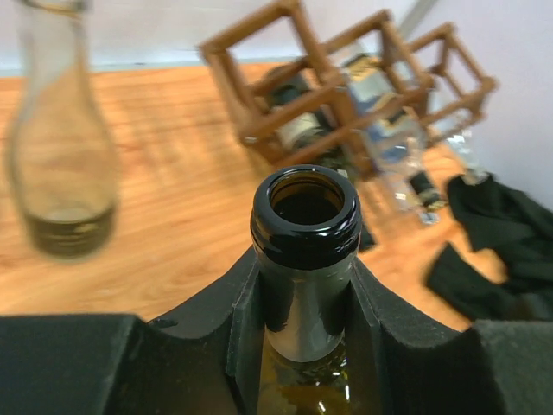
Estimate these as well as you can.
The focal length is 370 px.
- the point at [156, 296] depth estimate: 0.431 meters
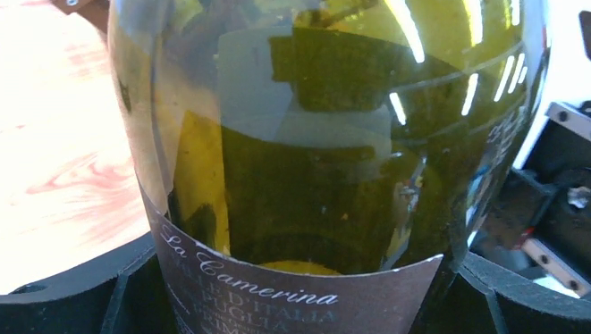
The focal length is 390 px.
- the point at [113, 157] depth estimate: 0.423 meters
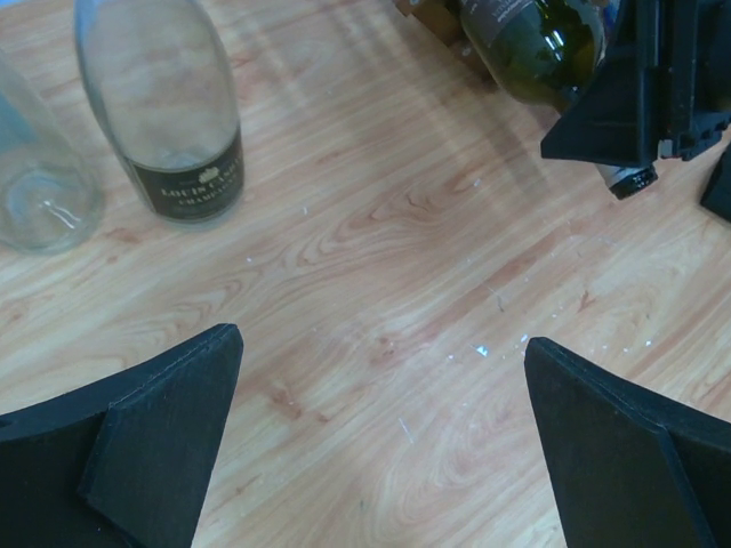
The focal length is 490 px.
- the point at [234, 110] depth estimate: 0.314 meters
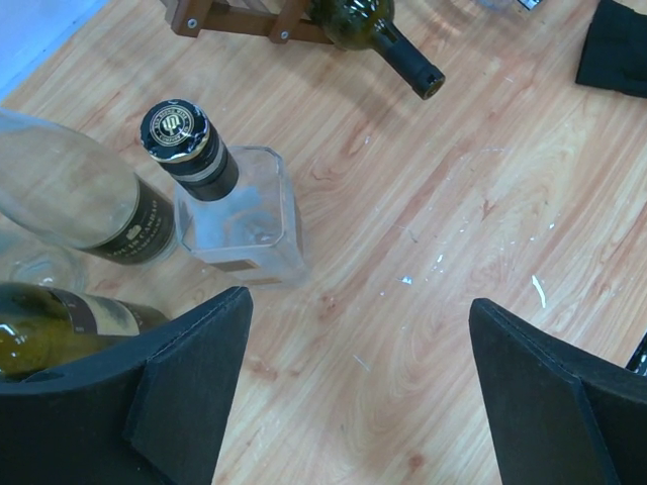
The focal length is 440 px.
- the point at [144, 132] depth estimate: 0.186 meters
